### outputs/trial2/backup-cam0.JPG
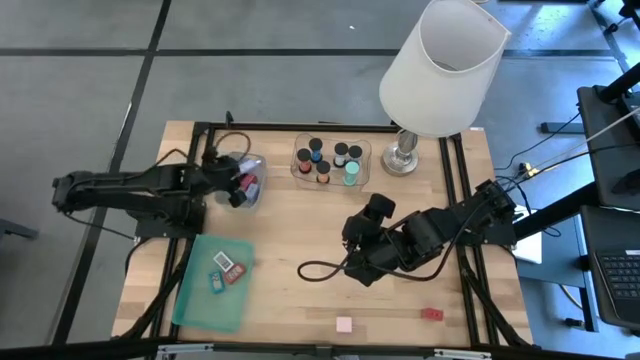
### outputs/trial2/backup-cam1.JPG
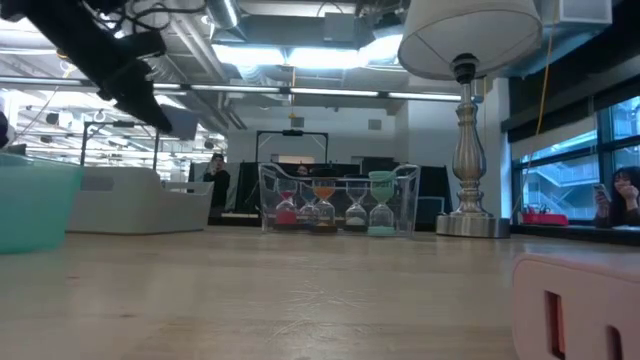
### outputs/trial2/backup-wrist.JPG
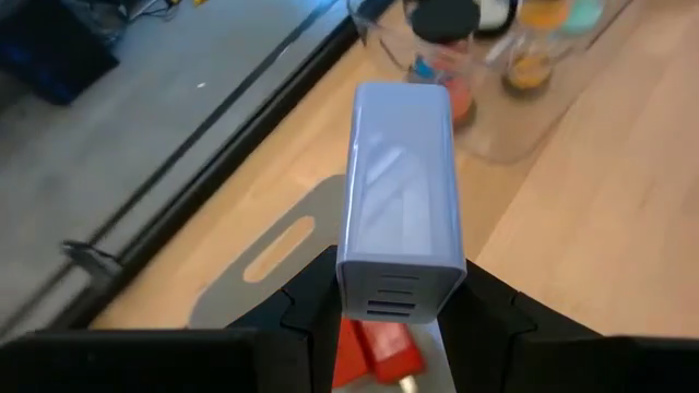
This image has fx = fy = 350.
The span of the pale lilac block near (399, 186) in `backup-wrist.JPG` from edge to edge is 2.6 cm.
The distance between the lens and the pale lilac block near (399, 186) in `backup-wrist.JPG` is 8.2 cm.
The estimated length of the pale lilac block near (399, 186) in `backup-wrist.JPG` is 6.9 cm.
